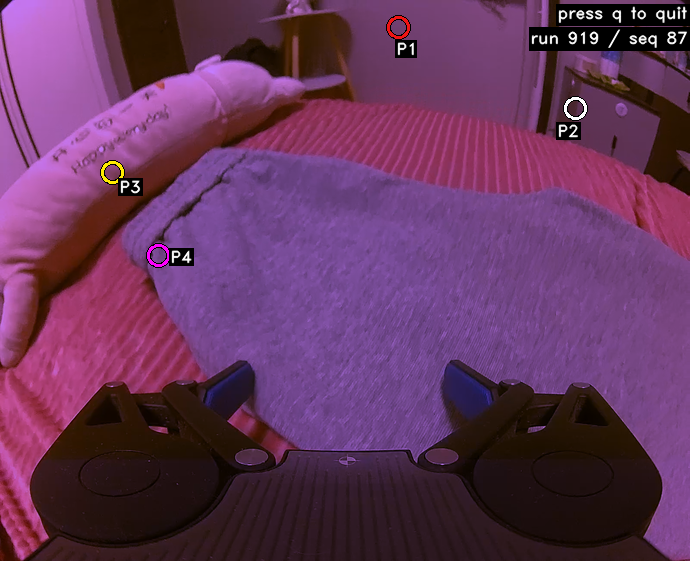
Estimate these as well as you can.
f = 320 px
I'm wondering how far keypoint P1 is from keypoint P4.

~181.5 cm

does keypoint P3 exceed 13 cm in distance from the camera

yes

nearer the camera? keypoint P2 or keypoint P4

keypoint P4

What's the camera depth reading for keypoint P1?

~130.0 cm

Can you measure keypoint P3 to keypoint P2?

~147.6 cm

